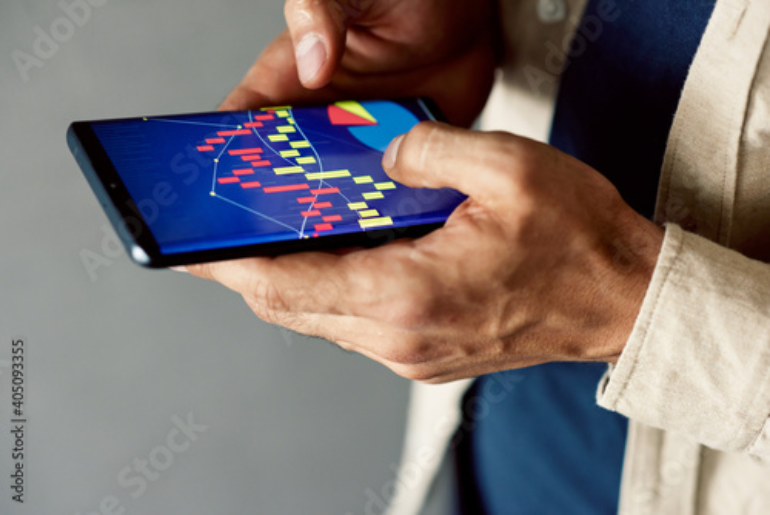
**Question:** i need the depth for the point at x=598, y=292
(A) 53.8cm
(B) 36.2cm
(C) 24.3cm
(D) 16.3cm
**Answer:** B

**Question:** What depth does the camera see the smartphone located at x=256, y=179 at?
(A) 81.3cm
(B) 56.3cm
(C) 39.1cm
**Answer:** C

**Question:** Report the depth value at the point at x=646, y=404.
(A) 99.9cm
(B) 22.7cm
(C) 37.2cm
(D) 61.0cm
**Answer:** C

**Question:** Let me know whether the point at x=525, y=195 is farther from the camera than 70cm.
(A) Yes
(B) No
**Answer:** B

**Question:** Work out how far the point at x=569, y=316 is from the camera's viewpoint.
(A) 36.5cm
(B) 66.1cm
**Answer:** A

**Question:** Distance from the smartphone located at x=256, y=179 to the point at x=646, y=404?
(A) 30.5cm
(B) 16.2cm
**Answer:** B

